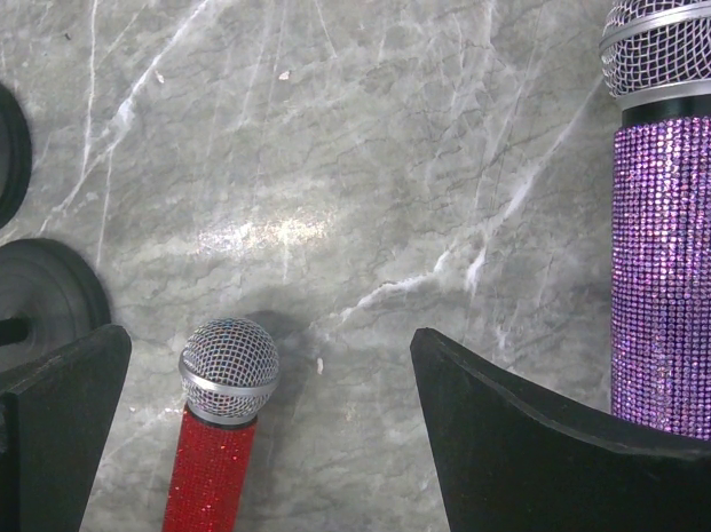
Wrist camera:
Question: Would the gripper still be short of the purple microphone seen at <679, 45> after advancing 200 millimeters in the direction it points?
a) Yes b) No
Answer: b) No

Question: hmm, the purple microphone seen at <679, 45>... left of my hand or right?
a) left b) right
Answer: b) right

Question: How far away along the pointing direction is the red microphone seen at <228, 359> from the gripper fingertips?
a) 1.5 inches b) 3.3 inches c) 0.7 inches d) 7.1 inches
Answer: a) 1.5 inches

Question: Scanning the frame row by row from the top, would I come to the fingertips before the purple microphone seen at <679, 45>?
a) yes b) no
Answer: b) no

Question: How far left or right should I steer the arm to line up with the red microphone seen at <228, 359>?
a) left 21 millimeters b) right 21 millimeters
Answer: a) left 21 millimeters

